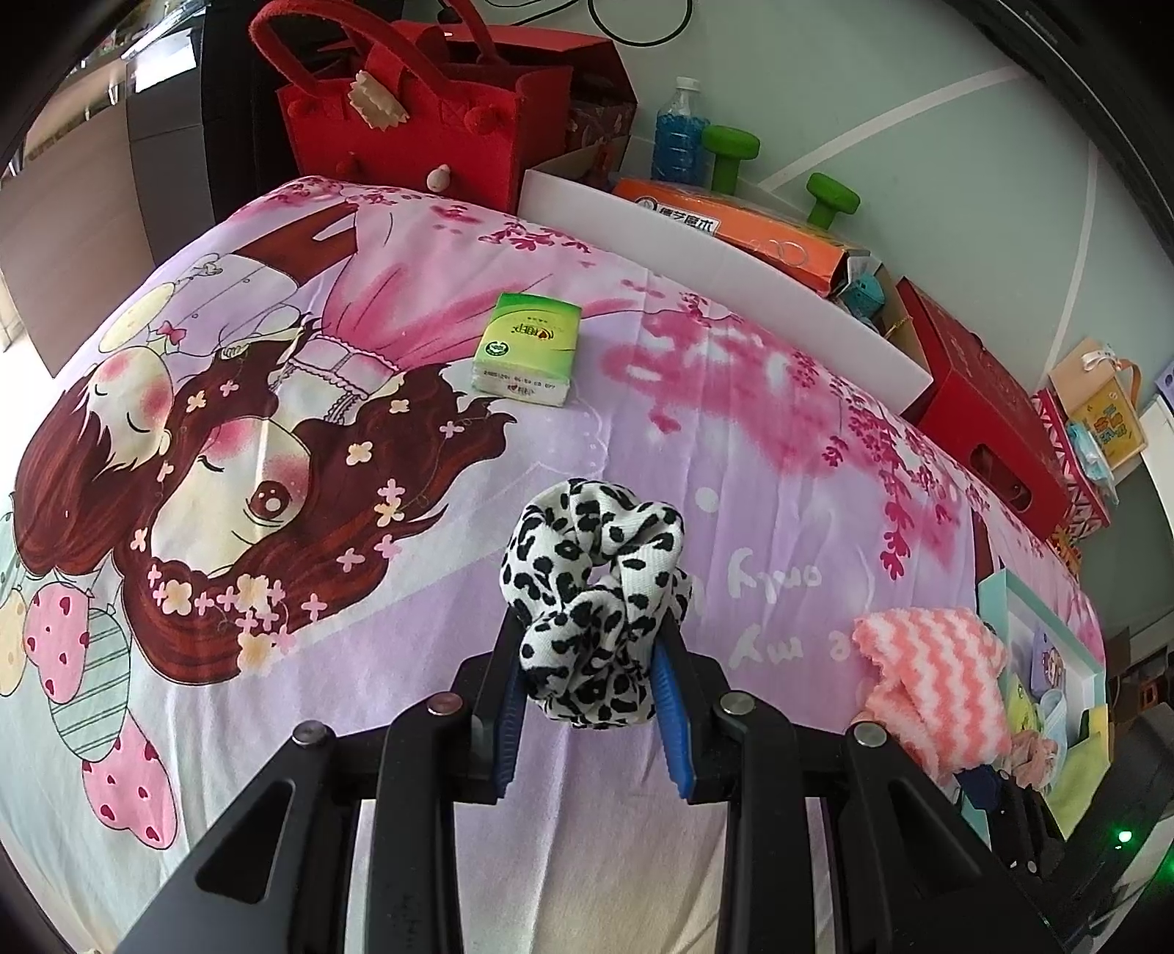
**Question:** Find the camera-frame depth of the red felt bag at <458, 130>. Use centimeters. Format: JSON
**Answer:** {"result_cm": 26.9}

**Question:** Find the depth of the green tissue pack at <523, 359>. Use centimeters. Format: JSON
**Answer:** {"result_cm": 20.5}

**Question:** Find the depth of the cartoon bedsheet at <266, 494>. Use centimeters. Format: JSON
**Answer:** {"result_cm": 15.9}

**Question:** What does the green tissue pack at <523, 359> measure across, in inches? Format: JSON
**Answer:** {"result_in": 1.8}

